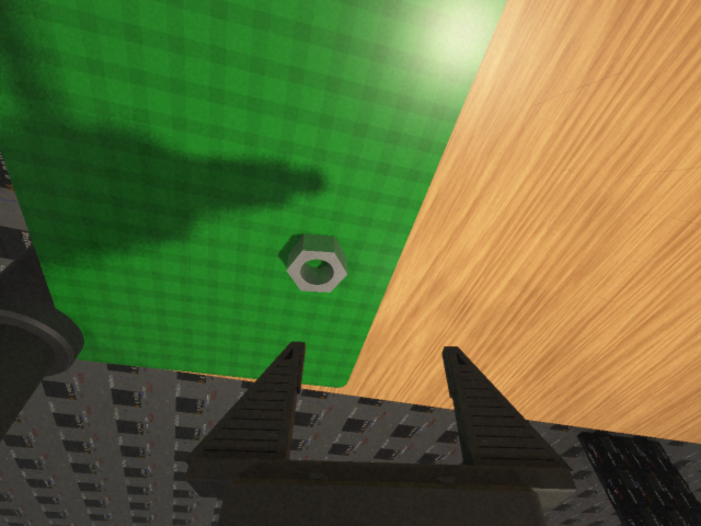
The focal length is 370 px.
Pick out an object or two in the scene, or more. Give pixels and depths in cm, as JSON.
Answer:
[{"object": "nut", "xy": [317, 274], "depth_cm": 28.7}]

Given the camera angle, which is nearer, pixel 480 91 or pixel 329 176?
pixel 480 91

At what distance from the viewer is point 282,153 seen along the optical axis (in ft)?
0.77

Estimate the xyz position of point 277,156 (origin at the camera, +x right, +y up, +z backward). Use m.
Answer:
(-0.046, 0.068, -0.235)

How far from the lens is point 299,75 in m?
0.21

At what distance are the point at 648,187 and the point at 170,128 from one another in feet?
1.06

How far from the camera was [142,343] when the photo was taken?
0.34 meters

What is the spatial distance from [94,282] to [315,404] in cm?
140.7

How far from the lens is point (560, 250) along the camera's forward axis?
0.968 ft

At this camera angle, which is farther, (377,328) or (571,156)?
(377,328)

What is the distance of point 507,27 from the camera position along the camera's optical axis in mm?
198

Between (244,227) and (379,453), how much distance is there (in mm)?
1904

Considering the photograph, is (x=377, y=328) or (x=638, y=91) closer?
(x=638, y=91)

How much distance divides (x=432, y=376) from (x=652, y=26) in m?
0.33

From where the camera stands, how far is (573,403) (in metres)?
0.45

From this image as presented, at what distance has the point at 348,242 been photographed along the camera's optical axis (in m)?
0.28

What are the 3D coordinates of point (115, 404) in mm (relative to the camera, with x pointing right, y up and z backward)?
(-962, -581, -1519)

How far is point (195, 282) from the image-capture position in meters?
0.30
